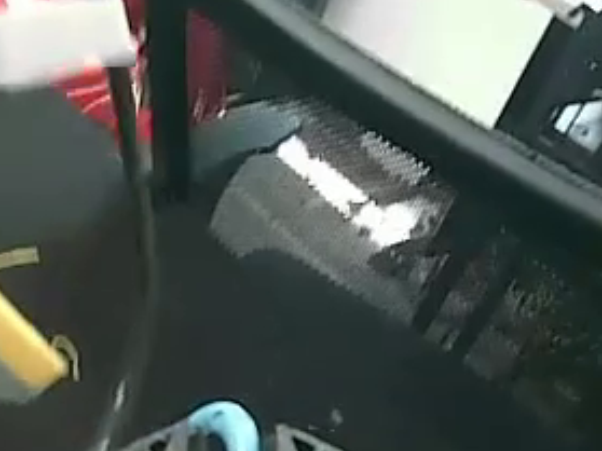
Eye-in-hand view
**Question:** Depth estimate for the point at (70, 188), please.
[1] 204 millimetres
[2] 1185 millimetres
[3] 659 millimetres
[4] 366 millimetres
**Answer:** [3]

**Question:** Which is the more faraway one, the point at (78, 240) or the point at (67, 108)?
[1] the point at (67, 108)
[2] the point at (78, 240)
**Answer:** [1]

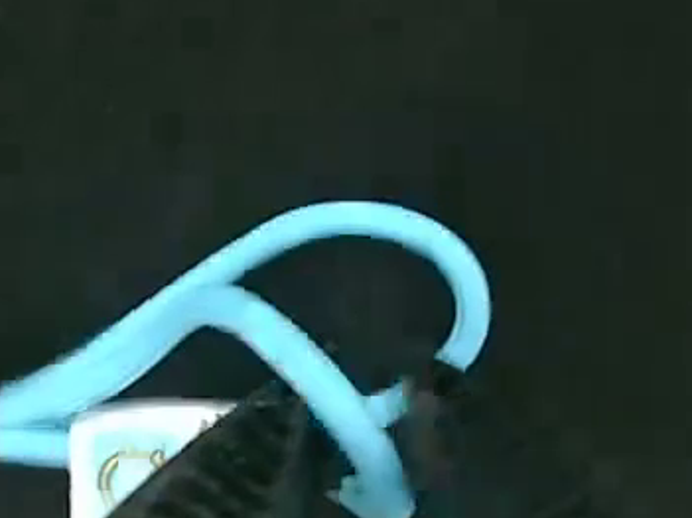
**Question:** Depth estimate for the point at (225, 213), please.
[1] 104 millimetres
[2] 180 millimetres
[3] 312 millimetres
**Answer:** [2]

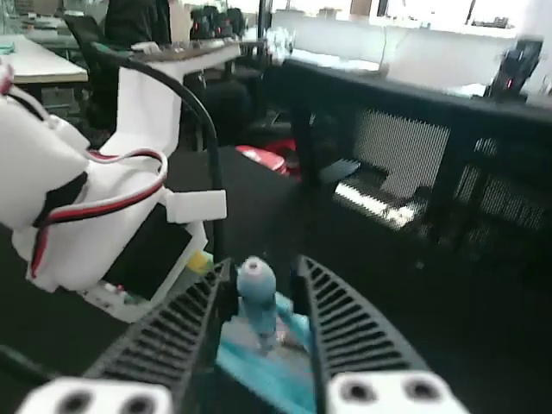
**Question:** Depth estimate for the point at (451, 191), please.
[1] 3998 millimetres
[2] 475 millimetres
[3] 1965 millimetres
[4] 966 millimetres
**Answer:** [2]

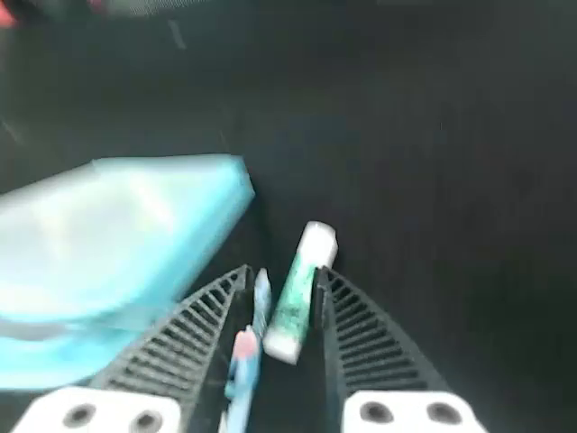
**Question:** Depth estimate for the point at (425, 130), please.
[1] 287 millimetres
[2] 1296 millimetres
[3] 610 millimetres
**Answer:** [1]

